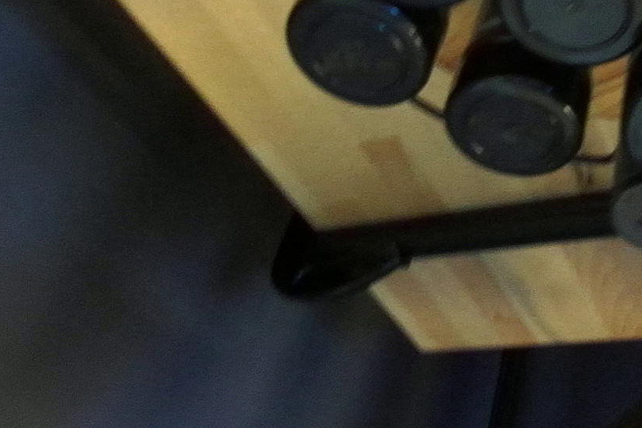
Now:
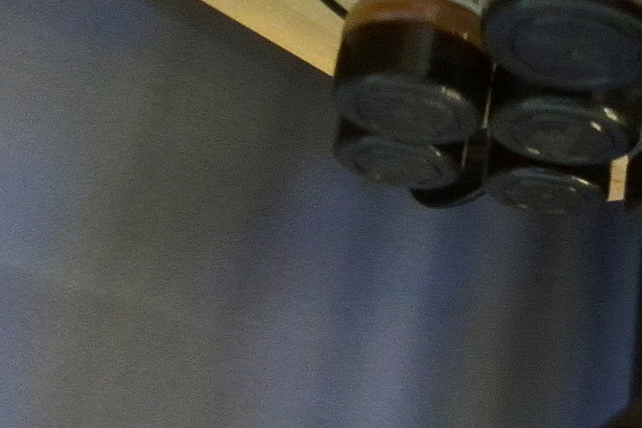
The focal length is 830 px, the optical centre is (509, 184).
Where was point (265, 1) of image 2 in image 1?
[192, 8]
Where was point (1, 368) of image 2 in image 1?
out of view
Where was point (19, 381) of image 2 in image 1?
out of view
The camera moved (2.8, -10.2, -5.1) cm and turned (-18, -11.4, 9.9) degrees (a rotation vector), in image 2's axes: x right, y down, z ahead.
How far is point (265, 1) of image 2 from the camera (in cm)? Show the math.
In image 1: (192, 8)
Lens distortion: small
Without the rotation = (192, 8) rotated by (18, 11.4, -9.9) degrees = (297, -223)
Parallax in y = -223 - 1 = -224 px
Pixels from centre = -223 - 184 = -407 px
Depth = (focal length * move down - pixels from centre * move ahead) / parallax = (830 * (-10.2) - (-407) * (-5.1)) / (-224) = (-8466 - 2075.7) / (-224) = -10541.7 / (-224) = 47.1 cm
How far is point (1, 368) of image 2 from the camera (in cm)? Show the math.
In image 1: out of view, so can't triangulate
Depth by eye: about 51.1 cm
